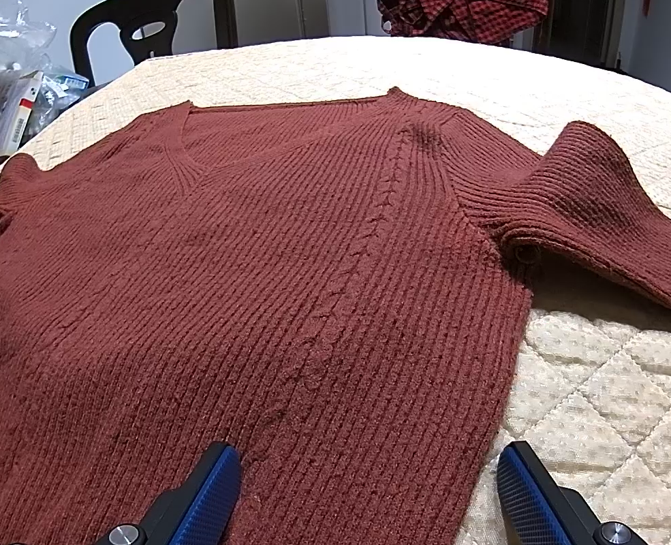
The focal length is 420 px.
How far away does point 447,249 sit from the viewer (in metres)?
0.162

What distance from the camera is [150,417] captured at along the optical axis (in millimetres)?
119

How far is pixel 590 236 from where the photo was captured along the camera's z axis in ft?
0.508

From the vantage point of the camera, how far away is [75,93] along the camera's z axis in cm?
58.2

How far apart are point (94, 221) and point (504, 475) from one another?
0.255 m

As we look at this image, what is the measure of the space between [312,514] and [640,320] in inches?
5.76

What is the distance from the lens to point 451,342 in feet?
0.431

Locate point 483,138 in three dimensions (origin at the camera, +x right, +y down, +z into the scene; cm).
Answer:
(9.1, -8.7, 24.5)

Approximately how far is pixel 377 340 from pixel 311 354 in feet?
0.071

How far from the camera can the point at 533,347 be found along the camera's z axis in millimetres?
137

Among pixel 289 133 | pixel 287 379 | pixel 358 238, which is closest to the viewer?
pixel 287 379

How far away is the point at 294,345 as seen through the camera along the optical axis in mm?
134

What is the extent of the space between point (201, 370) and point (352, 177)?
0.131 meters

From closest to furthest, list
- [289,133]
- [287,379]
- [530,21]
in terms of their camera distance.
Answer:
[287,379] → [289,133] → [530,21]

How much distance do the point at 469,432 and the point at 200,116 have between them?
33.5cm

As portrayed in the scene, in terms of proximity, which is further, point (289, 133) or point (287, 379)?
point (289, 133)

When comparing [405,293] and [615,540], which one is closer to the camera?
[615,540]

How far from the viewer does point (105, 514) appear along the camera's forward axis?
0.097 metres

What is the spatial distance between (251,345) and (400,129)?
0.179 metres

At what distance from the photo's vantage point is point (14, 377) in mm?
135

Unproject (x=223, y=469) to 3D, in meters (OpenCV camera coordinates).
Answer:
(-0.030, 0.050, 0.096)

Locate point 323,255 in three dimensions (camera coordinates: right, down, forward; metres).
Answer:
(-0.005, -0.007, 0.174)

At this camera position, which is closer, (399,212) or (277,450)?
(277,450)
